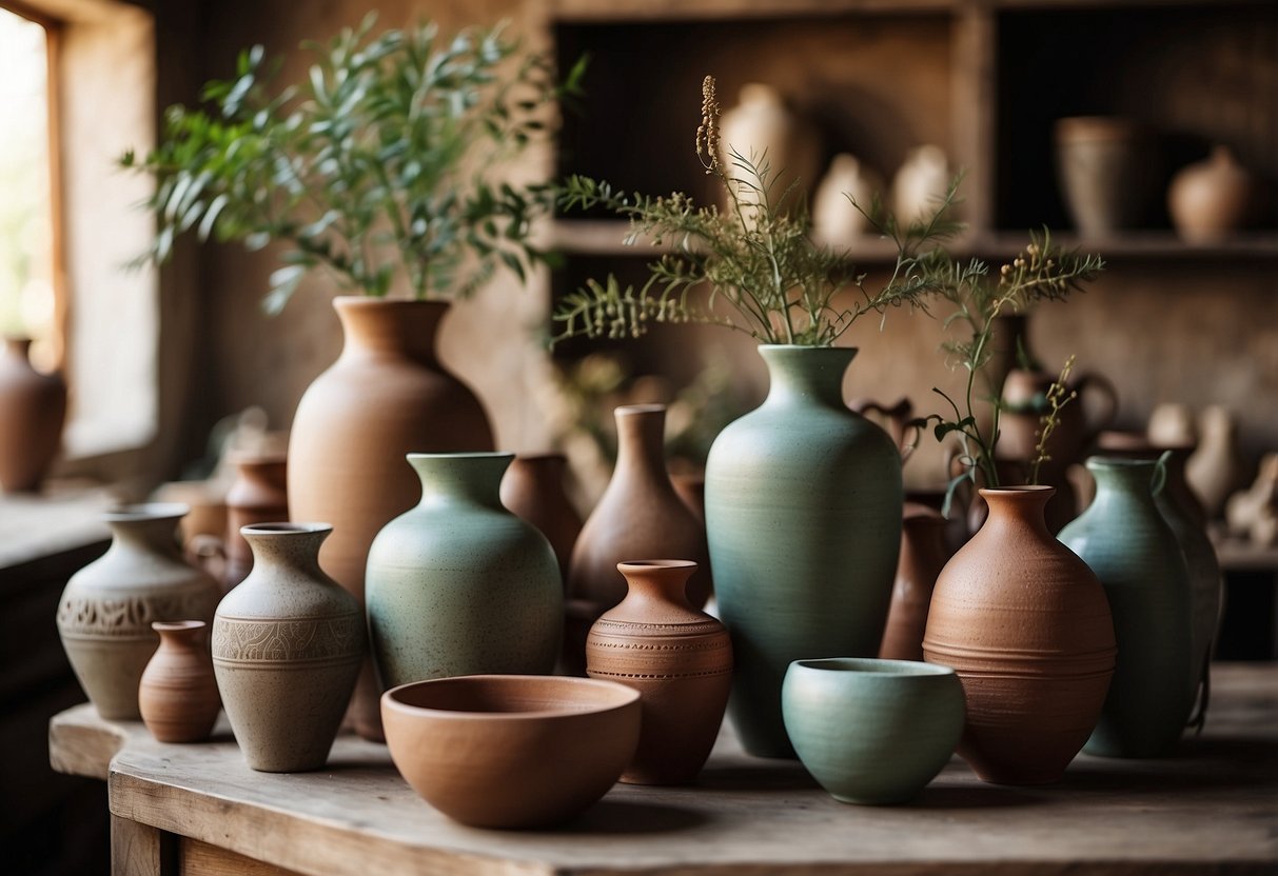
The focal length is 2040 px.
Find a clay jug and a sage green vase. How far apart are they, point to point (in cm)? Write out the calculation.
Clay jug: pixel (376, 442), depth ≈ 188.8 cm
Sage green vase: pixel (798, 533), depth ≈ 173.0 cm
Offset in the image plane ≈ 38.7 cm
Depth offset = 188.8 - 173.0 = 15.8 cm
Distance = √(offset in the image plane² + depth offset²) = √(38.7² + 15.8²) = 41.8 cm
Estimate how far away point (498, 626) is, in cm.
171.2
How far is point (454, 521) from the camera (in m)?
1.724
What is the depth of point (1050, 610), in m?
1.650
